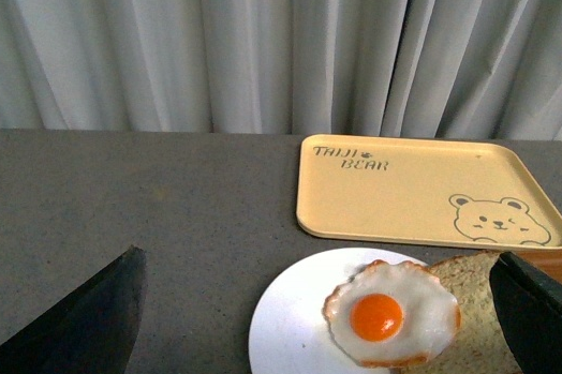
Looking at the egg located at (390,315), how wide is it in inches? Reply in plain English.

Around 3.7 inches, I'd say.

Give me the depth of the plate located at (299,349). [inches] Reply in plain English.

13.9 inches from the camera.

